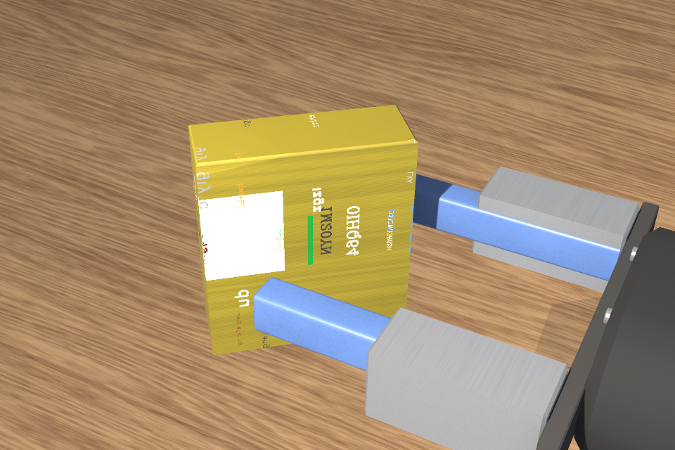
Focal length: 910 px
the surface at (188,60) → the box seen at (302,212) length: 1.81 m
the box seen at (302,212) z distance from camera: 0.31 m
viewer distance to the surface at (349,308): 0.29 m
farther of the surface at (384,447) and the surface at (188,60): The surface at (188,60)
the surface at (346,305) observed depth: 0.29 m
